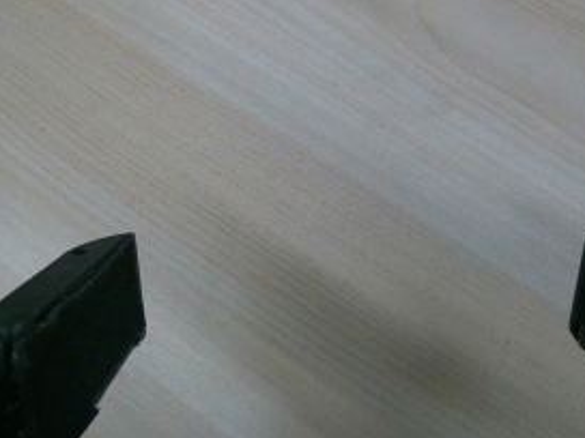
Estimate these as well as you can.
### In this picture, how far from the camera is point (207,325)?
13.6 cm

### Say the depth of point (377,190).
13.9 cm

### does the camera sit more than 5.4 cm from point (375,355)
yes

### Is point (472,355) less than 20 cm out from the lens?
yes

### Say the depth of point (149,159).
14.8 cm

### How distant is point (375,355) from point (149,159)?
9.0 cm

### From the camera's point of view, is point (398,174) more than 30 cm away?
no

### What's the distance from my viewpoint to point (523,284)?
12.9 cm

